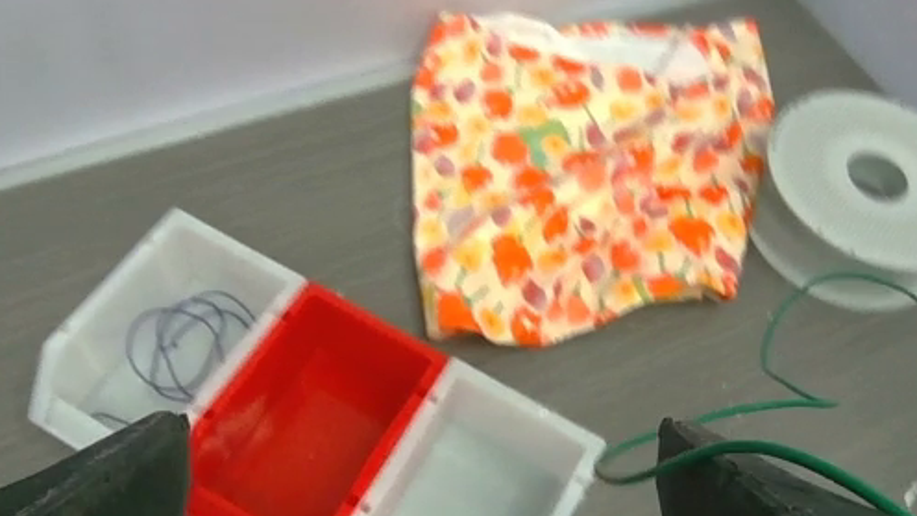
If the white spool were pushed a little toward the left edge of the frame, would it get farther from the centre?
A: yes
B: no
B
Would the white spool survive a crop that discards the right half of the image?
A: yes
B: no
B
